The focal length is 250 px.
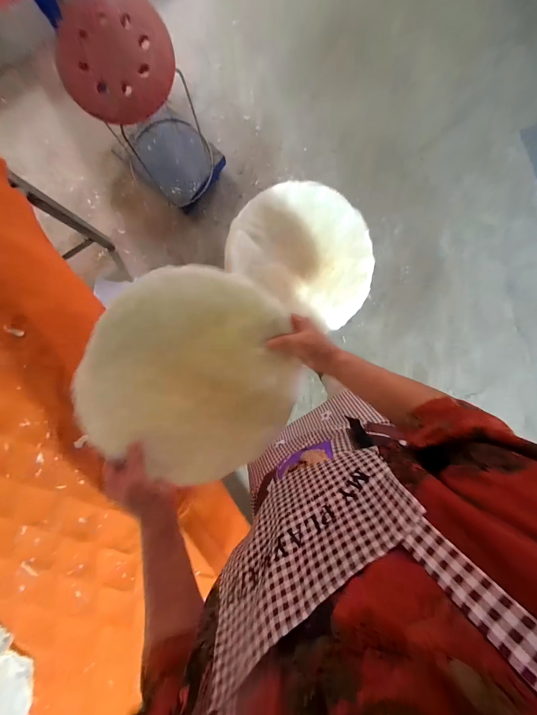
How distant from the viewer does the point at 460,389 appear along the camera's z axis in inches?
49.41

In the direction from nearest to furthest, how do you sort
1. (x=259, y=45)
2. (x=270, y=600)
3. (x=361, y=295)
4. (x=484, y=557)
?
1. (x=484, y=557)
2. (x=270, y=600)
3. (x=361, y=295)
4. (x=259, y=45)

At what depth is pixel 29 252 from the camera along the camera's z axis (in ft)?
1.80

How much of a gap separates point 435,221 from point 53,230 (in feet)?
6.01

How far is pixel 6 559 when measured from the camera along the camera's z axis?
1.778 feet

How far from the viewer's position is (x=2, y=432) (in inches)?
20.14

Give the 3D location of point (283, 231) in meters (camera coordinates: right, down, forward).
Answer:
(0.037, -0.320, 0.633)

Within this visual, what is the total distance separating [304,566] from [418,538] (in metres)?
0.10

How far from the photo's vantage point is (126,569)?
0.54 metres

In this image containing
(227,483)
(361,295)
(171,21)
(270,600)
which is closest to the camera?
(270,600)

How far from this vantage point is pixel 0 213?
50.3 centimetres

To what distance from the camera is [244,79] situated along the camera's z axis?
3.701ft

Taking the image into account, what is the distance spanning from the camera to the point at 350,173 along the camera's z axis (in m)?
1.14

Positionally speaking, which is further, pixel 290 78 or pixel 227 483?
pixel 290 78

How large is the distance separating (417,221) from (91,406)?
4.756 feet

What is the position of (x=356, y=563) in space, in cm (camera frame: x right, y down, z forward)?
(6.7, 15.6, 18.9)

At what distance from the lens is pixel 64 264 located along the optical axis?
0.64 m

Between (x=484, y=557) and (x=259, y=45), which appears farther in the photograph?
(x=259, y=45)

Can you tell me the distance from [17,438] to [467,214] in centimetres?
179.9

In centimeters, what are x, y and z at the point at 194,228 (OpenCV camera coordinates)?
(-36.1, -63.0, 122.1)

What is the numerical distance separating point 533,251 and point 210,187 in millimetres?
1595

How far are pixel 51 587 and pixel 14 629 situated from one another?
130mm

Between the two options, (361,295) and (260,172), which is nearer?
(361,295)
